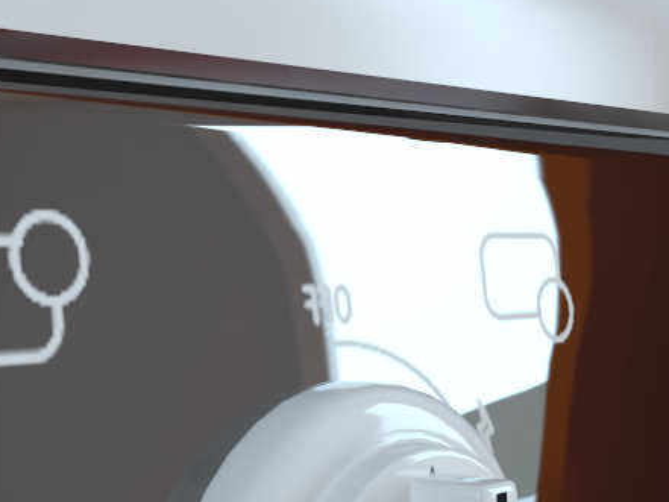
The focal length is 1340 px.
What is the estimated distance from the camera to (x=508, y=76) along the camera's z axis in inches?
8.2

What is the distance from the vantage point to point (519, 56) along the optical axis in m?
0.21

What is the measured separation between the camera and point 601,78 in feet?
0.74

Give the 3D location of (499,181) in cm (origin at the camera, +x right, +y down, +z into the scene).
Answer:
(2, -1, 20)

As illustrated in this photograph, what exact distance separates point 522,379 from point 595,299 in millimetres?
25

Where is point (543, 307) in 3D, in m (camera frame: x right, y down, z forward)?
(0.03, 0.01, 0.21)

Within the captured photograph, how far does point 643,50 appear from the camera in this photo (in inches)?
9.3

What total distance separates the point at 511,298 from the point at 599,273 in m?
0.03

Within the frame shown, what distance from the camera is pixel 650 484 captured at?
0.75 ft

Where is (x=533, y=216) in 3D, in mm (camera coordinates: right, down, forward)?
(30, -5, 208)

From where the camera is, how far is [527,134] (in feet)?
0.69

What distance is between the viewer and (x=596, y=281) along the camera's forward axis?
0.22 m

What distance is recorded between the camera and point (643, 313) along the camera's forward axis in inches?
9.1

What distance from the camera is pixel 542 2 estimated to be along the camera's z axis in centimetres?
21
